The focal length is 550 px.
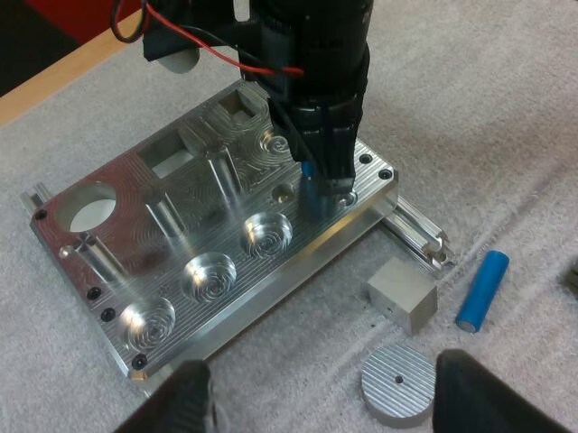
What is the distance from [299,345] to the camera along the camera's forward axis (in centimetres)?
41.7

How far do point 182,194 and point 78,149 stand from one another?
189 mm

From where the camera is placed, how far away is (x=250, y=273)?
39.2 centimetres

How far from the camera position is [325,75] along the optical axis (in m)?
0.285

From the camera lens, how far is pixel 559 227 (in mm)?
443

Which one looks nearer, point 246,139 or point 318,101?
point 318,101

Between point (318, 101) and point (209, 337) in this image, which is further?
point (209, 337)

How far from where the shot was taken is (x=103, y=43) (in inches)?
25.94

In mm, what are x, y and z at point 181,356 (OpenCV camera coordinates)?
(-81, 89, 376)

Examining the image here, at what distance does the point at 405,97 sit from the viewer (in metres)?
0.542

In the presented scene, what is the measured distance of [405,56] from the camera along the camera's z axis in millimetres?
574

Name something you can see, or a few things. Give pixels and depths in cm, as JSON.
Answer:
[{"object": "fixture", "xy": [172, 238], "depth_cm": 41.6}, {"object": "metal disc", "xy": [397, 385], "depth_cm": 36.4}]

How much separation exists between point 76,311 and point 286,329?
0.178 metres

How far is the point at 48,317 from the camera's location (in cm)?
45.9

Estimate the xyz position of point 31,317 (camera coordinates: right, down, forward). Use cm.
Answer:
(-22.3, 7.6, 46.1)

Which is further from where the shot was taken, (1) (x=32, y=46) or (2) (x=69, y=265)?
(1) (x=32, y=46)

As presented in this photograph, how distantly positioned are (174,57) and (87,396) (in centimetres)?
26.7

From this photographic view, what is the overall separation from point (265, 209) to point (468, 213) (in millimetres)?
172
